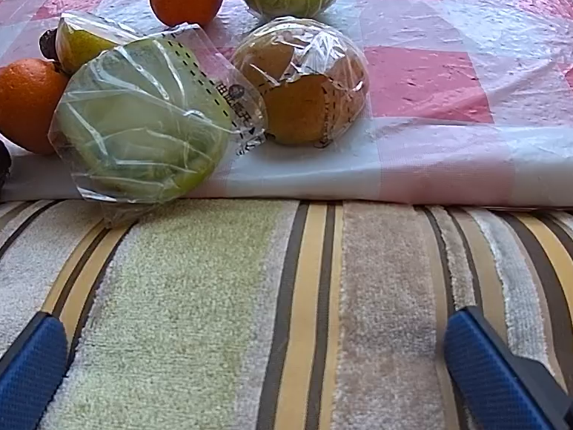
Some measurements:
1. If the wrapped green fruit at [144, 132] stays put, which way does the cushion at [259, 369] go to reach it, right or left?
left
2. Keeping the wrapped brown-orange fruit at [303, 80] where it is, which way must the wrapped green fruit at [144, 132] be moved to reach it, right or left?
right
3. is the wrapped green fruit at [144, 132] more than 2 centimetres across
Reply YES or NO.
YES
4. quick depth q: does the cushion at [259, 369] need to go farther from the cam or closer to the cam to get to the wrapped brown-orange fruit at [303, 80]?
farther
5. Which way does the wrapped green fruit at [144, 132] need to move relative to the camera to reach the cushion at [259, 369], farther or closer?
closer
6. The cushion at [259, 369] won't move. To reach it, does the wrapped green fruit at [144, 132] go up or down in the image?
down
